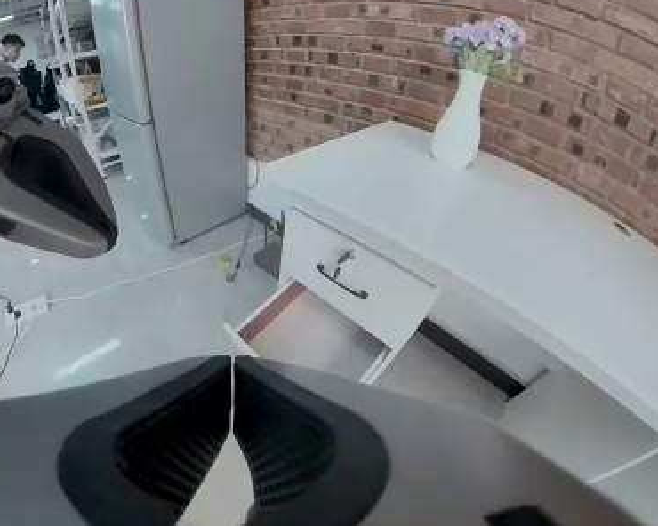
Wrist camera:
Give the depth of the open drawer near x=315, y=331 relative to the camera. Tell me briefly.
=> Roughly 2.5 feet.
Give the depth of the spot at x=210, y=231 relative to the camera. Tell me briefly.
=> Somewhere near 4.6 feet.
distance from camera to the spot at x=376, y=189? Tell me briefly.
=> Estimated at 1.5 feet.
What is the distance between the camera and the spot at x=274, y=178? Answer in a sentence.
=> That's 1.5 feet.
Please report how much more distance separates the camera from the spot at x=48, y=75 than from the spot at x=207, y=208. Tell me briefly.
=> by 2.6 feet
